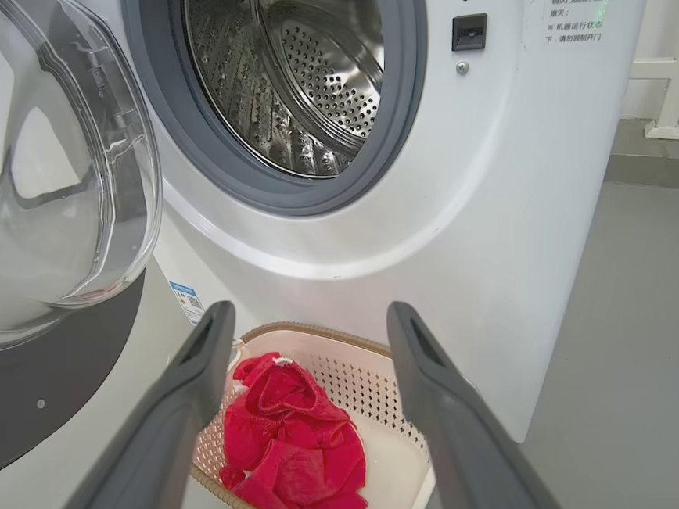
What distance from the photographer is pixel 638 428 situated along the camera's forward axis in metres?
0.51

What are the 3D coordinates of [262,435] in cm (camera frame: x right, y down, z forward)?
(-9.1, 21.3, 43.0)

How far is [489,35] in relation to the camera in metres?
0.29

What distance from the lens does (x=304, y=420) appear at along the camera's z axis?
454 mm

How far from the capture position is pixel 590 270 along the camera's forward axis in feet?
2.52

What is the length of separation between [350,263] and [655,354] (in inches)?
19.74

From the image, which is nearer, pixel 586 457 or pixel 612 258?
pixel 586 457

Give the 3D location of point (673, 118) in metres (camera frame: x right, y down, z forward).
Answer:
(0.805, -0.329, 1.013)

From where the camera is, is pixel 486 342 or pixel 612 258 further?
pixel 612 258

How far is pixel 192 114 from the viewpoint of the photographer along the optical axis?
496mm

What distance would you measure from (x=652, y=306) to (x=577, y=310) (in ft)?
0.39

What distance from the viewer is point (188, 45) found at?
19.09 inches

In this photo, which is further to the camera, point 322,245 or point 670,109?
point 670,109

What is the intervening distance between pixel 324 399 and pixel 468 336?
180 mm

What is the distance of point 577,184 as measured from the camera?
0.30 meters

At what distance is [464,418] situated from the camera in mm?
72

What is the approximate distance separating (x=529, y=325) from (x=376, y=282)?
155 millimetres

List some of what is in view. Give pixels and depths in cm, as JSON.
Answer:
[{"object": "basket", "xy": [339, 340], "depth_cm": 51.6}, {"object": "white rail", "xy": [673, 72], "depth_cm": 96.4}]
